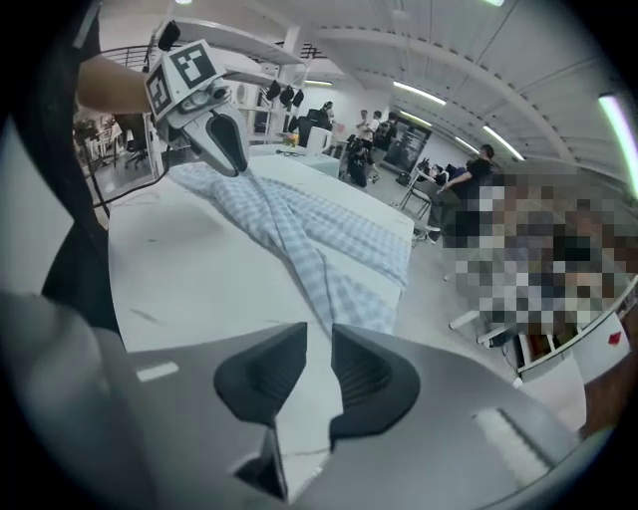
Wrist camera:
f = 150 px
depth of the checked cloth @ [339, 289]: 212 mm
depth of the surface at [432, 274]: 1580 mm
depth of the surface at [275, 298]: 179 mm
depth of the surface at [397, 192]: 3715 mm
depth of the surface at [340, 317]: 182 mm
